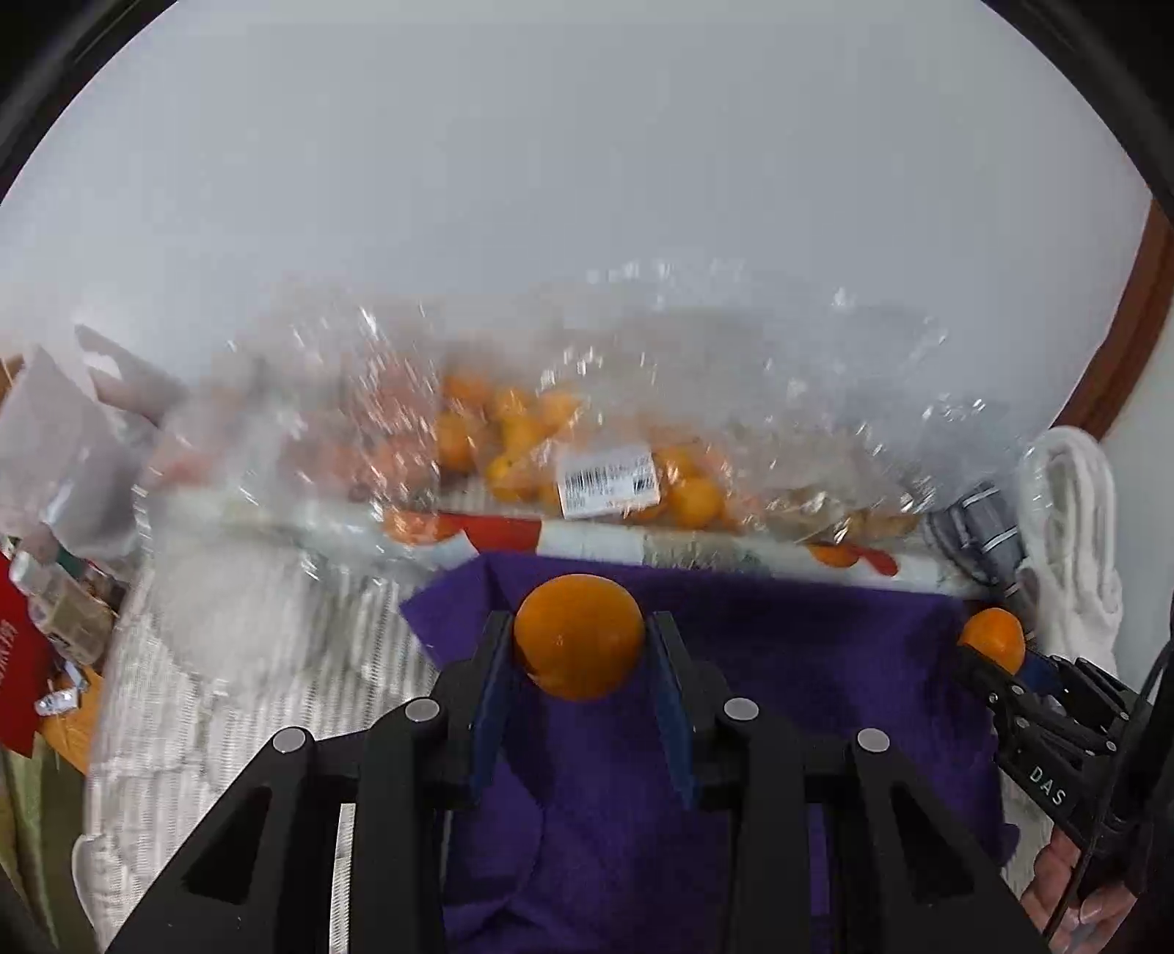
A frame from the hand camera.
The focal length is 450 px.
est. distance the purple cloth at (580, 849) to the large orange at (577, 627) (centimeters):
13
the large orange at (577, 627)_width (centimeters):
3
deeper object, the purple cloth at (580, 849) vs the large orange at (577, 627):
purple cloth
